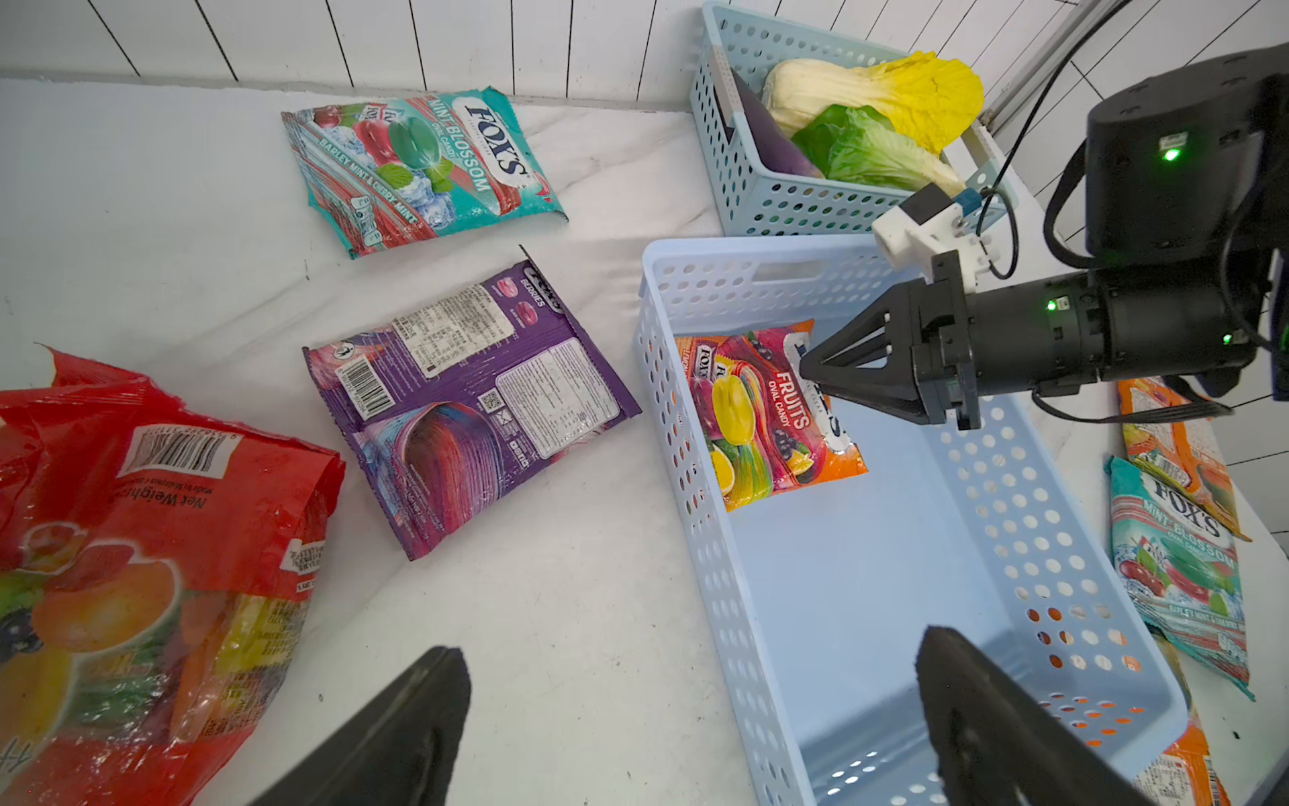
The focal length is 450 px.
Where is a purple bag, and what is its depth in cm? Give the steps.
Pixel: (467, 393)
Edges: (429, 306), (523, 482)
Apparent span = √((523 - 429)² + (482 - 306)²) = 200 px
Actual span ≈ 12.1 cm
Depth = focal length × actual span / apparent span = 450 × 12.1 / 200 = 27.2 cm
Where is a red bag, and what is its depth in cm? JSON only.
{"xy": [163, 510], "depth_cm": 18.7}
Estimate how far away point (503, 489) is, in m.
0.26
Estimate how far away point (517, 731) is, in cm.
23.4
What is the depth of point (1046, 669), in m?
0.32
